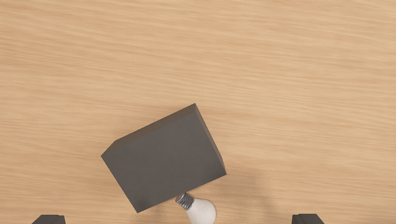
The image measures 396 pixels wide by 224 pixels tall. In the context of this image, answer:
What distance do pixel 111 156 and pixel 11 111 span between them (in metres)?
0.113

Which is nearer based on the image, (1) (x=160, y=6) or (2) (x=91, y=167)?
(1) (x=160, y=6)

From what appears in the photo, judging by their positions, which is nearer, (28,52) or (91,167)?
(28,52)

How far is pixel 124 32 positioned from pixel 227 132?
0.133 m

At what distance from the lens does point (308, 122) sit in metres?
0.218

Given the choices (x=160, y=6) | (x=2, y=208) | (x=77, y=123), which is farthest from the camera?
(x=2, y=208)

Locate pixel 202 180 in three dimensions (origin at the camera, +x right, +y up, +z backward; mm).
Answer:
(4, -60, -193)

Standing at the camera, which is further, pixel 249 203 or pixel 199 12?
pixel 249 203

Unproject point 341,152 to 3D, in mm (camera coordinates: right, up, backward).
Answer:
(146, -41, -227)

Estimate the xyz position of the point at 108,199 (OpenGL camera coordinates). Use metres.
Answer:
(-0.095, -0.092, -0.235)

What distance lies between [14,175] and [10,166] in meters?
0.011

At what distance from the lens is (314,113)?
0.709 feet

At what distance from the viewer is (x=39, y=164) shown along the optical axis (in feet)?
0.735

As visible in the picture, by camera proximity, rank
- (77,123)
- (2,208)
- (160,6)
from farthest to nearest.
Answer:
(2,208) → (77,123) → (160,6)

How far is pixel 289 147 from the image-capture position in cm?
22.4

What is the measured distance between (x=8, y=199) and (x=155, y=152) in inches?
7.09

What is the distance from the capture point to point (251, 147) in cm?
22.4

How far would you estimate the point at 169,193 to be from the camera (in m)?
0.196

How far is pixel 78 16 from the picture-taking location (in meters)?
0.191

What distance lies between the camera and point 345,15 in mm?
195

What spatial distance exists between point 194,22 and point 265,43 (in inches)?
2.61

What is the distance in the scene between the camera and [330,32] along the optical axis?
19.8 centimetres

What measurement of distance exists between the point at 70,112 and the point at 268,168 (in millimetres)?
204
